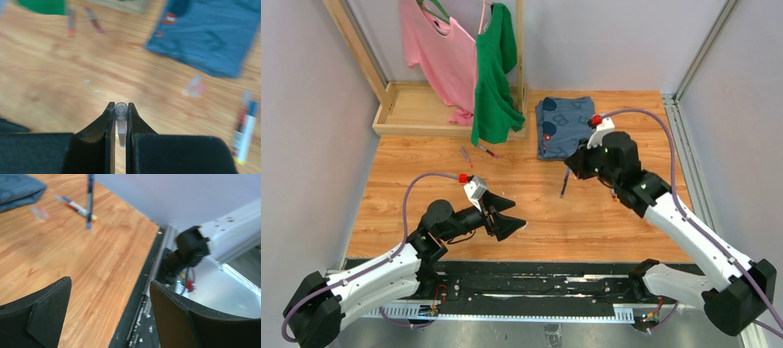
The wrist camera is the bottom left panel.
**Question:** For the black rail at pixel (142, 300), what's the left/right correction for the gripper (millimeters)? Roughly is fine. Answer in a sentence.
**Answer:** Taken left-right from the claw, the black rail at pixel (142, 300) is located 80 mm to the right.

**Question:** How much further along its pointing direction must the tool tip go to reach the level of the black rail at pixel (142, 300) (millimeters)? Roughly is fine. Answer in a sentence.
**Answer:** Along where the gripper points, the separation between its tips and the black rail at pixel (142, 300) is 99 mm.

